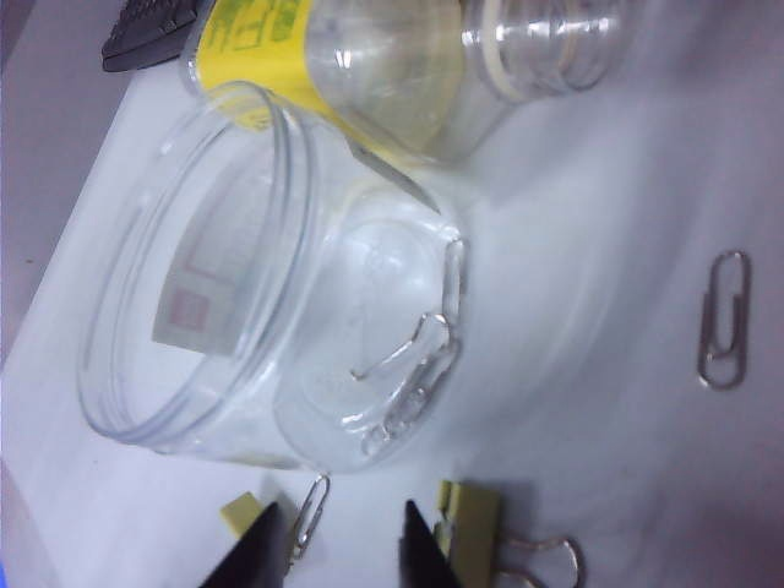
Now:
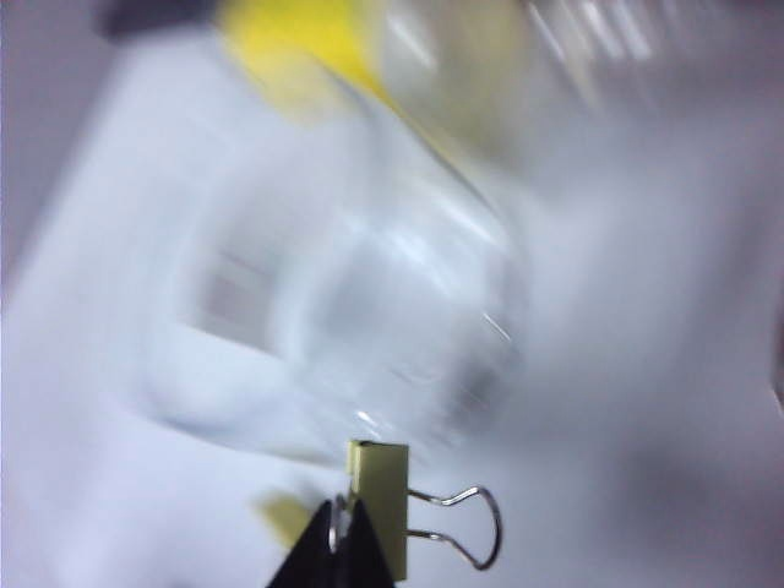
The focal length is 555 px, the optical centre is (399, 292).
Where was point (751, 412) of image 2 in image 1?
[681, 387]
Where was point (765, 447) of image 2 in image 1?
[695, 423]
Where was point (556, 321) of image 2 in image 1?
[498, 307]
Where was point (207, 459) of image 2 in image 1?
[191, 468]
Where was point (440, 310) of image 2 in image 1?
[392, 305]
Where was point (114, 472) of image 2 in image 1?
[112, 484]
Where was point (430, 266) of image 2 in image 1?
[383, 261]
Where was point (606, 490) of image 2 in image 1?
[546, 476]
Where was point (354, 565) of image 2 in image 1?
on the gripper
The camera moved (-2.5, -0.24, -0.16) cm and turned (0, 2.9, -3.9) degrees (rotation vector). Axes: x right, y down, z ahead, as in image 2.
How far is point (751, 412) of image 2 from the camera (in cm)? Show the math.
In image 1: (681, 387)
Lens distortion: small
Without the rotation = (681, 387) rotated by (0, -2.9, 3.9) degrees = (640, 402)
Shift in x = 640 - 751 = -111 px
Pixels from centre = 640 - 399 = 241 px
Depth = (focal length × move right - pixels from centre × move ahead) / shift = (555 × (-2.5) - 241 × (-0.16)) / (-111) = (-1387.5 - (-38.56)) / (-111) = -1348.94 / (-111) = 12.2 cm
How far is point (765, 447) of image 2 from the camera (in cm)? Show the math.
In image 1: (695, 423)
Lens distortion: small
Without the rotation = (695, 423) rotated by (0, -2.9, 3.9) degrees = (651, 438)
Shift in x = 651 - 765 = -114 px
Pixels from centre = 651 - 399 = 252 px
Depth = (focal length × move right - pixels from centre × move ahead) / shift = (555 × (-2.5) - 252 × (-0.16)) / (-114) = (-1387.5 - (-40.32)) / (-114) = -1347.18 / (-114) = 11.8 cm
